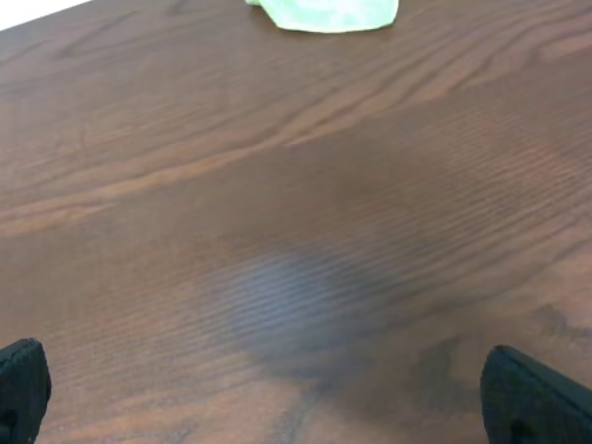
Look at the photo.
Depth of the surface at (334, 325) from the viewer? Around 27.5 cm.
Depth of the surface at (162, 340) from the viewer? Around 28.1 cm.
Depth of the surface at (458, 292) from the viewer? Around 27.8 cm.
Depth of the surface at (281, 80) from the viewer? Around 40.8 cm.
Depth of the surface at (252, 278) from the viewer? Around 29.9 cm.
